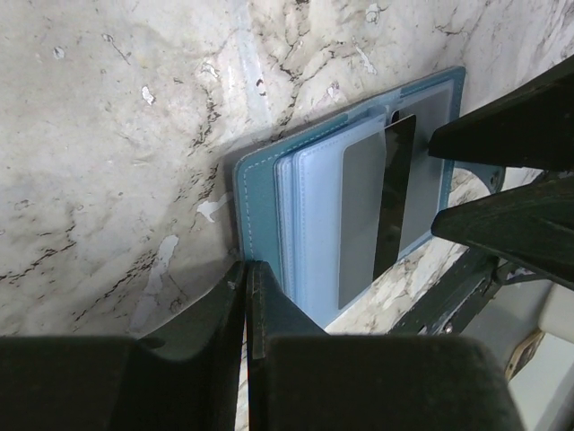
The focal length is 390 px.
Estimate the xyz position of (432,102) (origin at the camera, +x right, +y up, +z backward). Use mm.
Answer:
(73, 56, -198)

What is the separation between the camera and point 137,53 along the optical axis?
0.330ft

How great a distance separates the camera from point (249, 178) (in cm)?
13.1

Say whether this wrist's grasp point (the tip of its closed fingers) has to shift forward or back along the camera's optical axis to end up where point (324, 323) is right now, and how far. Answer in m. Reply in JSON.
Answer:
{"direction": "forward", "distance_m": 0.041}

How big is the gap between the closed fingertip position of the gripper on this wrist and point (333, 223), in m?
0.042

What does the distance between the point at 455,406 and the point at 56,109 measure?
101 mm

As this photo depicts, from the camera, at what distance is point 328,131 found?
152 millimetres

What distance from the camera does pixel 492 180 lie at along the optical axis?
0.230 metres

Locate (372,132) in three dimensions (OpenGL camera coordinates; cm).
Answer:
(3.6, 3.5, -16.7)

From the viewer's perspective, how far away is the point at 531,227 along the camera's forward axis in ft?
0.504

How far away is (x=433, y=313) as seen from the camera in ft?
1.113

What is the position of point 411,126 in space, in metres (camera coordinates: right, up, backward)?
(0.059, 0.043, -0.189)

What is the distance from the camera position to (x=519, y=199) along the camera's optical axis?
148 millimetres

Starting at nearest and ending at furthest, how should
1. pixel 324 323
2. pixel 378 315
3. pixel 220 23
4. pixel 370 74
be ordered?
pixel 220 23 → pixel 370 74 → pixel 324 323 → pixel 378 315

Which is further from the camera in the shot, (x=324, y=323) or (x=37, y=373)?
(x=324, y=323)

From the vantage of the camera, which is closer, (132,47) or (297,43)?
(132,47)

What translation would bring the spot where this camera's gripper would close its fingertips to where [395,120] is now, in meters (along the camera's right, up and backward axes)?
(0.064, 0.063, -0.031)

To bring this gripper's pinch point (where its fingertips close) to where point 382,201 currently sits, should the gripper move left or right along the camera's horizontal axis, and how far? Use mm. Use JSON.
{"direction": "right", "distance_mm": 61}

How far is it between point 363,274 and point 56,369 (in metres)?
0.179

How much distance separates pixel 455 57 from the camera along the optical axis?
21.0cm

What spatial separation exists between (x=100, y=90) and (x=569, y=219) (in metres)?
0.163

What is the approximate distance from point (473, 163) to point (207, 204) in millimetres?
160

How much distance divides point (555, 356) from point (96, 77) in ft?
9.380

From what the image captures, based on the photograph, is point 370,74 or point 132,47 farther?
point 370,74

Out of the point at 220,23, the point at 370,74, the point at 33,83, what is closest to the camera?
the point at 33,83

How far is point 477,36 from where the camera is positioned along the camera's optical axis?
21.8 centimetres

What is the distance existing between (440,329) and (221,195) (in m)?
0.299
